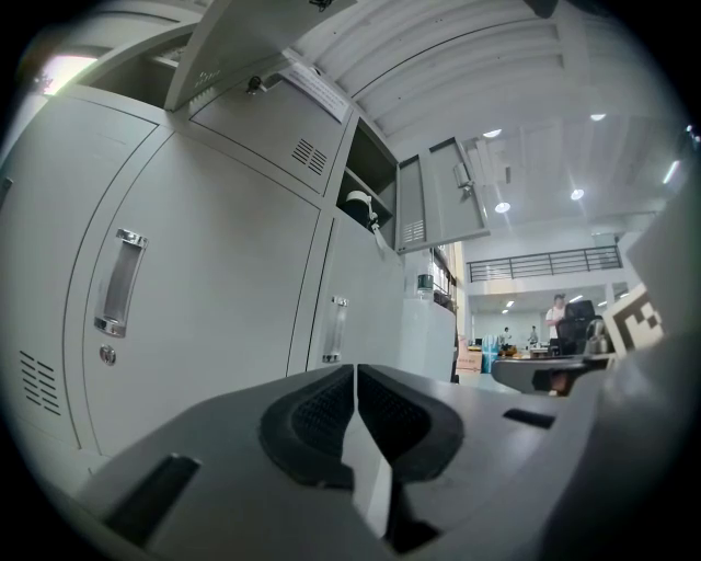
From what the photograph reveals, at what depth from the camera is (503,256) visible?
4.10m

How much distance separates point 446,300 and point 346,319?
207.6cm

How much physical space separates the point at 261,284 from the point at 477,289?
236.55 inches

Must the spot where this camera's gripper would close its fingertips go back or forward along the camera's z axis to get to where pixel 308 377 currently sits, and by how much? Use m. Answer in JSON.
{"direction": "back", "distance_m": 0.025}

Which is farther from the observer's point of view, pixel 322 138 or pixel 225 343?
pixel 322 138

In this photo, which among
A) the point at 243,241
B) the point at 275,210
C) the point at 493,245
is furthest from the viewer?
the point at 493,245

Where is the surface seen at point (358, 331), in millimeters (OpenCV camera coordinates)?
(12, 97, 308)

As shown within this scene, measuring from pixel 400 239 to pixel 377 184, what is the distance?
1.218 ft

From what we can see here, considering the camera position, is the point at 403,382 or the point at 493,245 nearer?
the point at 403,382

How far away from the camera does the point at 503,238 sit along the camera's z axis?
405.8 cm

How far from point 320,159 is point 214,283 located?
0.29 meters

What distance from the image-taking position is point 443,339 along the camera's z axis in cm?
57.2

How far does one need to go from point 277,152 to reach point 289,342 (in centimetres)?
30.1

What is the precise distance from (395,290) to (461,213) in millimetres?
267

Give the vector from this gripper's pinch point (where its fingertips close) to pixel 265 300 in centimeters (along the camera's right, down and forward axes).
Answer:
(-12.0, -2.8, 8.8)

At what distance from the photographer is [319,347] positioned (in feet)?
0.79

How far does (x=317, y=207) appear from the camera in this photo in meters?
0.27

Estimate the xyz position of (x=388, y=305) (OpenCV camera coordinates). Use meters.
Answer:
(0.087, 0.060, 0.396)

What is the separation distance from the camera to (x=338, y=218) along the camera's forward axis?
30.7cm

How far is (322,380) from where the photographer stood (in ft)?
0.27

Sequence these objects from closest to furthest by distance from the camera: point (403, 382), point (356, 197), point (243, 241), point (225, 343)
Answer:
point (403, 382), point (225, 343), point (243, 241), point (356, 197)

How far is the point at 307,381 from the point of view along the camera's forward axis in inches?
3.13

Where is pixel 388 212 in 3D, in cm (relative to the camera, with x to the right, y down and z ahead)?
(13.1, -25.3, 57.3)

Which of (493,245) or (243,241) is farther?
(493,245)

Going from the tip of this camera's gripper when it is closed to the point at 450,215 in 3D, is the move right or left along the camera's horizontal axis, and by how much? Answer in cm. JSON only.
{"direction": "right", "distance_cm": 25.0}

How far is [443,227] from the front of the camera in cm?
38.7

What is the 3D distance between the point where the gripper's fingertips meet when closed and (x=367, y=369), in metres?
0.01
